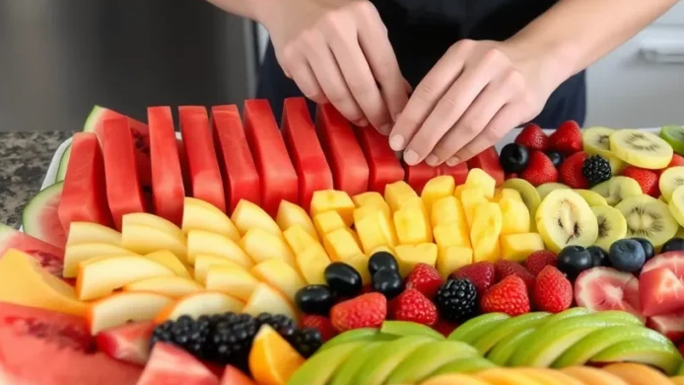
Let me know the length of the watermelon slice @ (166, 166).
=> It measures roughly 0.090 m.
the depth at the watermelon slice @ (166, 166)?
=> It's 0.910 m away.
